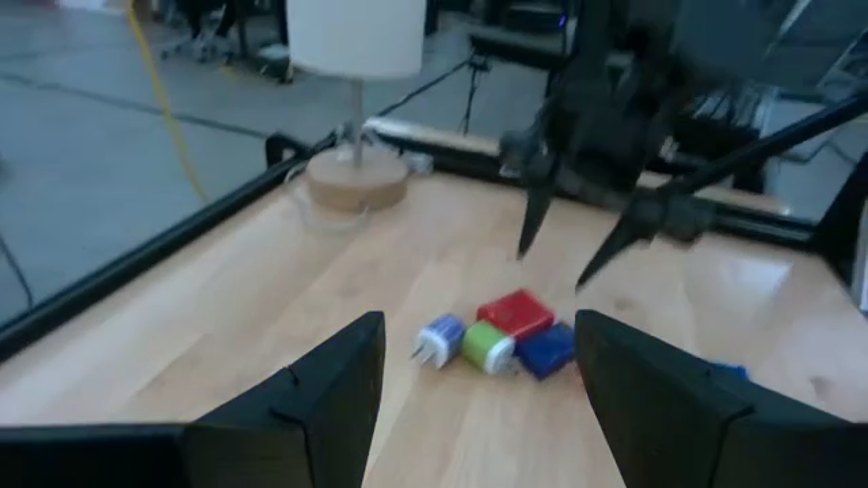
The range from the camera to the red charger is 39.2 centimeters.
With the gripper as reference, the red charger sits to the right.
